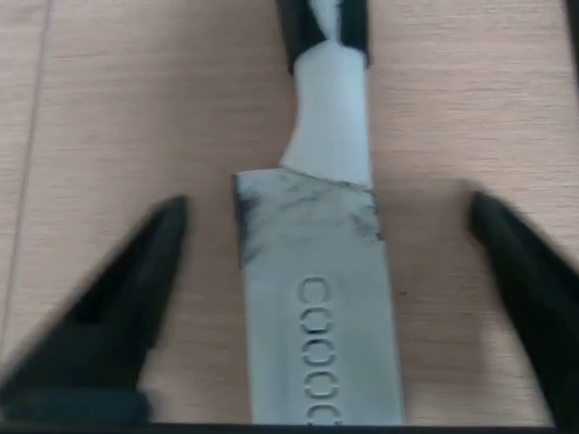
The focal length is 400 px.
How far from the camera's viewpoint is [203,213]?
0.427ft

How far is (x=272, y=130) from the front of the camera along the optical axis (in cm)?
13.5

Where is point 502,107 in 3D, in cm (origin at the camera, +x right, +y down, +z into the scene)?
(7.3, -3.7, 13.1)

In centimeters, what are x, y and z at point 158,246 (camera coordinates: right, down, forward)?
(-3.2, 0.7, 9.8)

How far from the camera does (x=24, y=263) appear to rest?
0.131m

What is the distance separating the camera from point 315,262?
112 mm

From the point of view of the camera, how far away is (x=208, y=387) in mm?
118

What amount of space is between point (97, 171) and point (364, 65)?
0.321 ft

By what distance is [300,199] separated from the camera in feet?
0.382

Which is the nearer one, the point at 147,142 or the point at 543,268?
the point at 543,268

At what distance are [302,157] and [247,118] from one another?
3.1 cm

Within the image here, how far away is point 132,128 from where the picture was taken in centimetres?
13.9

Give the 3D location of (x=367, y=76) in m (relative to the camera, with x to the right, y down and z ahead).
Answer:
(0.027, -0.049, 0.136)

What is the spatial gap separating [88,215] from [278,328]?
0.075m

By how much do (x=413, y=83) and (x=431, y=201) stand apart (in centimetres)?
4.3

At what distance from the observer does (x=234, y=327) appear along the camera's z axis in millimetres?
121

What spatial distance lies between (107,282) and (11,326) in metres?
0.067

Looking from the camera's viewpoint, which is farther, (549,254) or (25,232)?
(25,232)

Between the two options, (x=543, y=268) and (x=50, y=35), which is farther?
(x=50, y=35)

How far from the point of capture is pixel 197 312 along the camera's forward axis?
123 mm
